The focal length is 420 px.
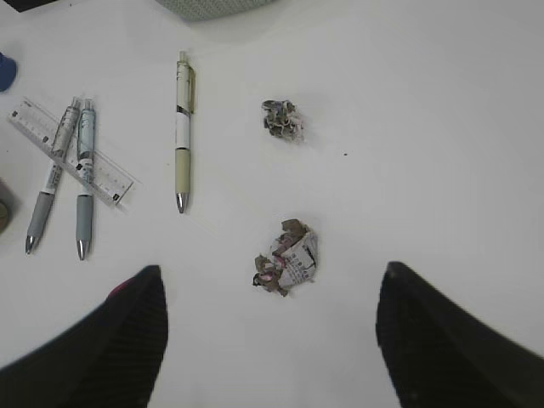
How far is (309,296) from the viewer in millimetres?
306

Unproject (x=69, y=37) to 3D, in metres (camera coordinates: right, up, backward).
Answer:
(-0.206, 0.152, -0.424)

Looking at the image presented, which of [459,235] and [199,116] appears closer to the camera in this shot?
[459,235]

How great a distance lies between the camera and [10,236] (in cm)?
38.2

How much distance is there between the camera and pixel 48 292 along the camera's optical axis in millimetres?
360

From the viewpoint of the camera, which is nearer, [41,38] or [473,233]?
[473,233]

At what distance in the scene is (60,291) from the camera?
35.7 cm

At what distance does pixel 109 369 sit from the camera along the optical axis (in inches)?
3.20

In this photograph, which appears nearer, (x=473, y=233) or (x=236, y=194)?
(x=473, y=233)

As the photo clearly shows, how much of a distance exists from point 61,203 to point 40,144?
6.3cm

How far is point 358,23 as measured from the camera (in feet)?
1.141

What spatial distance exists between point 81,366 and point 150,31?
384 millimetres

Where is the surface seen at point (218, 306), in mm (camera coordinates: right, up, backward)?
(-43, -91, -321)

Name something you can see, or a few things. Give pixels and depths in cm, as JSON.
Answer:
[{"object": "paper scrap", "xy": [285, 267], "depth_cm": 29.6}]

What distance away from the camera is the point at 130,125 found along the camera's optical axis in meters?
0.380

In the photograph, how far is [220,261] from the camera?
0.329 metres

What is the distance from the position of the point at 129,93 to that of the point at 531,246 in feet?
1.140

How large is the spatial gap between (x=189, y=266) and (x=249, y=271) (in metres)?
0.050
